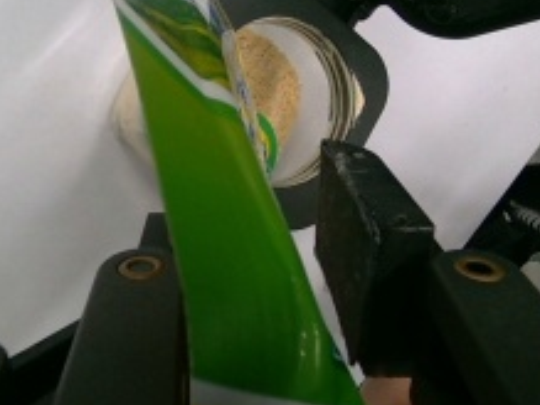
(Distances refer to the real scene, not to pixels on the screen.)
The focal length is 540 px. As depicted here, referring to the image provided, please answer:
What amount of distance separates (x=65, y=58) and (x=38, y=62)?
0.012 m

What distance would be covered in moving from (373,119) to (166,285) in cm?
14.0

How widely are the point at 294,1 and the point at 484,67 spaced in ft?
0.642

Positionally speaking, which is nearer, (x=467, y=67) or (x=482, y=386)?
(x=482, y=386)

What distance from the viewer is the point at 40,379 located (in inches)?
2.80

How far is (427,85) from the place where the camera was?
0.314 meters

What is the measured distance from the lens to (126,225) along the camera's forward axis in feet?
0.811

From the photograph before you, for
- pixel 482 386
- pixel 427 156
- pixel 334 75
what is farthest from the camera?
pixel 427 156

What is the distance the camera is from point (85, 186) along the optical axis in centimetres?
23.5

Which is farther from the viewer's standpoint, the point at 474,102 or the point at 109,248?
the point at 474,102

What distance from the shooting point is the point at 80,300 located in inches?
9.55

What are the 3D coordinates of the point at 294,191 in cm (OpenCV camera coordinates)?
(0.8, -0.4, 19.7)

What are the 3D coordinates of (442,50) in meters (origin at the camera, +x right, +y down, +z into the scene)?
(0.099, -0.088, 0.315)

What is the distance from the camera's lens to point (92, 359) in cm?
6.0

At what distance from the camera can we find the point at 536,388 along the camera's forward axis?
5.9 centimetres

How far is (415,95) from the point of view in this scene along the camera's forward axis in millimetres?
312

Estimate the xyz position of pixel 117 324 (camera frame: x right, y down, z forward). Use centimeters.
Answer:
(-1.9, 1.5, 6.6)

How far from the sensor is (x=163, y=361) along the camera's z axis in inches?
2.39

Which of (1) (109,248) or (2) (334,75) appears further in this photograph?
(1) (109,248)

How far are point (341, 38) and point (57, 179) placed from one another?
0.134 metres

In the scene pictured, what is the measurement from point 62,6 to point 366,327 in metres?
0.195

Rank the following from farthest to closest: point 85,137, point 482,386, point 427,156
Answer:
point 427,156
point 85,137
point 482,386

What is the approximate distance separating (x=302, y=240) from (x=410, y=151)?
84mm
